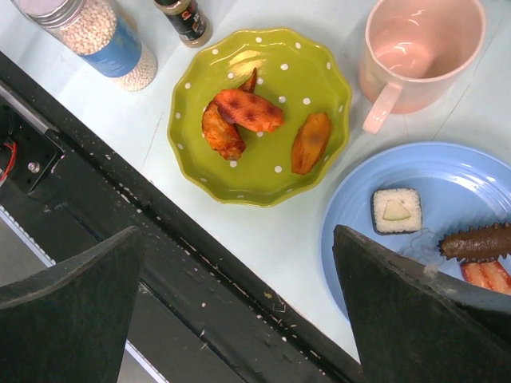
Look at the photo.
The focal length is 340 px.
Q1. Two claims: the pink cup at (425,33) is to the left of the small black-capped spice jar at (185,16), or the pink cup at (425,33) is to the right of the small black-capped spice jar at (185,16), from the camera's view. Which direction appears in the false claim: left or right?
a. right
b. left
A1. b

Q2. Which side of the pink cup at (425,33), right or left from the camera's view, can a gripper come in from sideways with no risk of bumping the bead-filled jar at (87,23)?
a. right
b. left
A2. a

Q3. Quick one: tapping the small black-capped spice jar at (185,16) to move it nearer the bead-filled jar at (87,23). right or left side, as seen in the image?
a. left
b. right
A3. b

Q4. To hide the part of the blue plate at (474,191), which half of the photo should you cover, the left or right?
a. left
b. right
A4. b

